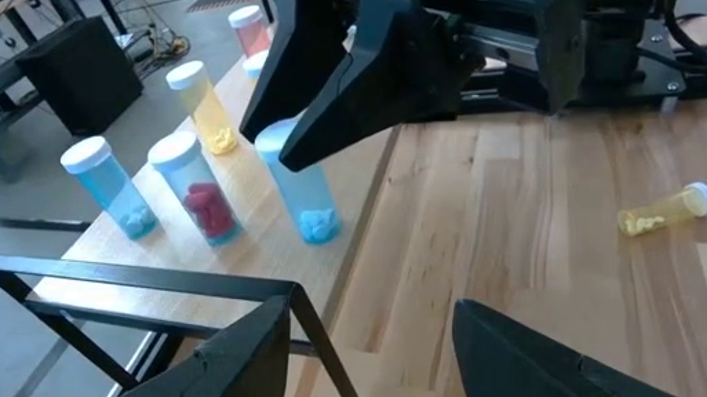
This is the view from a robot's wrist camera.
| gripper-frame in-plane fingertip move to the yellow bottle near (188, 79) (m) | 0.109 to the left / 0.056 up |
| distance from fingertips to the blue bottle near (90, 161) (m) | 0.204 |
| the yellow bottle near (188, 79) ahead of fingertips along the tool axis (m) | 0.209 |
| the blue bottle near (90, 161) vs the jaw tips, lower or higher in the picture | higher |
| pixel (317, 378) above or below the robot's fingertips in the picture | below |
